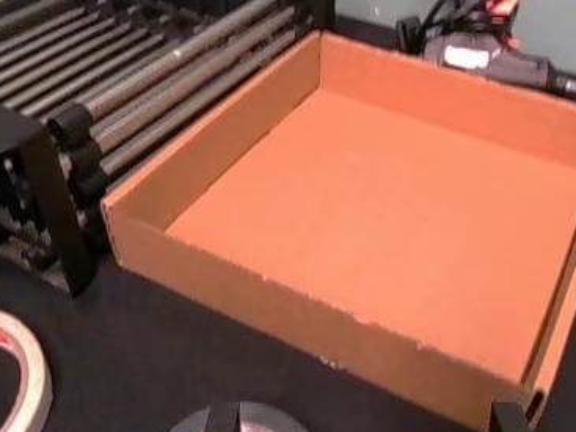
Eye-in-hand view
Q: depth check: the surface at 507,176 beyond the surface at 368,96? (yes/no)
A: no
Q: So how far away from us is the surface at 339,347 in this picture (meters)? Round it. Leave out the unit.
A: 0.25
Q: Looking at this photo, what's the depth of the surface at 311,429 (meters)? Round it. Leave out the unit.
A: 0.24
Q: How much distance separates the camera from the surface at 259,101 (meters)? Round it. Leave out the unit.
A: 0.36
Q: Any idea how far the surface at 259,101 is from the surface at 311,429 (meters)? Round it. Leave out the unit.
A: 0.20
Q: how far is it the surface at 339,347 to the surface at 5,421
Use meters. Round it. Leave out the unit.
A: 0.13
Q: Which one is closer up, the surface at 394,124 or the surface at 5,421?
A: surface at 5,421
